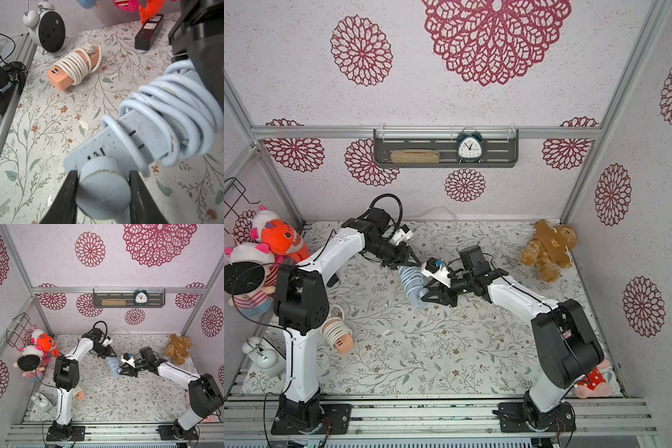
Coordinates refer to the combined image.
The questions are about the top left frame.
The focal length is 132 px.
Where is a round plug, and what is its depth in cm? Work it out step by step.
Pixel: (102, 188)
Opposite edges: (78, 184), (130, 191)
Span in the image = √((130 − 78)² + (191 − 184)²) = 52 px
Real span ≈ 3.2 cm
Depth = focal length × real span ÷ span in the image = 132 × 3.2 ÷ 52 = 8.1 cm
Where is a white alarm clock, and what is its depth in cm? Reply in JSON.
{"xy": [45, 27], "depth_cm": 40.5}
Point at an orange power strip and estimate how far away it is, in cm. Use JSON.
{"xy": [59, 79], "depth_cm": 31.6}
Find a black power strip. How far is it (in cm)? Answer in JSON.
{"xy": [148, 32], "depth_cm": 41.6}
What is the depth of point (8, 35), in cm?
59.8
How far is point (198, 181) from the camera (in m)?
0.213
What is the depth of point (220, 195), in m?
0.200
